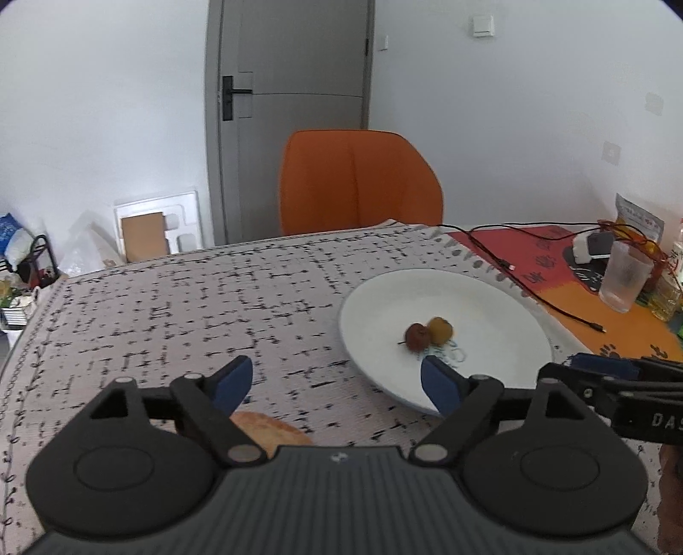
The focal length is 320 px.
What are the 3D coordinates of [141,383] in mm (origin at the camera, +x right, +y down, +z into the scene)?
(-172, 86, 228)

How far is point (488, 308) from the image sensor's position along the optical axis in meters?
0.32

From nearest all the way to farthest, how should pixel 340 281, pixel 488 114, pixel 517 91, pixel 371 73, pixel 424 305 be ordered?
pixel 424 305 < pixel 340 281 < pixel 517 91 < pixel 488 114 < pixel 371 73

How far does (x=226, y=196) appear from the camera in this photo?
1.53 metres

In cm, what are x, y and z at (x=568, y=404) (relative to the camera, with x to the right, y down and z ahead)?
(6.9, 3.6, 7.2)

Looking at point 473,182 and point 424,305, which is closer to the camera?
point 424,305

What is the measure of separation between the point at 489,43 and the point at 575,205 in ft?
2.06

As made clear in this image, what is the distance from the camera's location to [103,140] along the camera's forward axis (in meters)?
1.12

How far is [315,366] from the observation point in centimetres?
27.3

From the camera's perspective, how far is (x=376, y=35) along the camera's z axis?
1.33m

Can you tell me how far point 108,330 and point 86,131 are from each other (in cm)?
148.6

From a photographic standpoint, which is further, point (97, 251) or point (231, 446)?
point (97, 251)

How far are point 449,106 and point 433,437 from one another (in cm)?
130.2

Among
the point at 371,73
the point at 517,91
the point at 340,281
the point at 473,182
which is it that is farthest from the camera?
the point at 371,73

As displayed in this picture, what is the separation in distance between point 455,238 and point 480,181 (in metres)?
0.63

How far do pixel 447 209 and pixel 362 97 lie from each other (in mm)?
857

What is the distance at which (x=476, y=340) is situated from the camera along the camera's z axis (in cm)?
30.2

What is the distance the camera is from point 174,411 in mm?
82

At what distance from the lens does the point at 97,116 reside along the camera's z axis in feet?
3.42

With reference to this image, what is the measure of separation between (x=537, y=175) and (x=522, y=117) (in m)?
0.20

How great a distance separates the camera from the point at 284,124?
1.47 m

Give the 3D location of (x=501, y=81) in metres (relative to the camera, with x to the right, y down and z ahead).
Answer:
(0.539, -0.677, 0.793)

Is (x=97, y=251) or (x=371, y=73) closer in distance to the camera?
(x=97, y=251)
